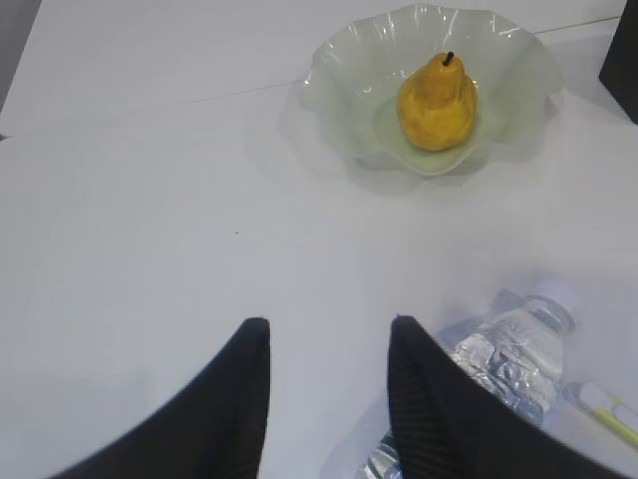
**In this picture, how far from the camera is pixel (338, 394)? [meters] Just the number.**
0.322

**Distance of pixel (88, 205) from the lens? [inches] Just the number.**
17.9

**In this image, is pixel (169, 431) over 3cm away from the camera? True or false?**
True

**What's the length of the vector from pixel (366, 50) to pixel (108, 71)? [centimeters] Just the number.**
30.9

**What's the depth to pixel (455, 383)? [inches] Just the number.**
3.4

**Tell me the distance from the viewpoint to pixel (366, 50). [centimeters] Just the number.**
48.3

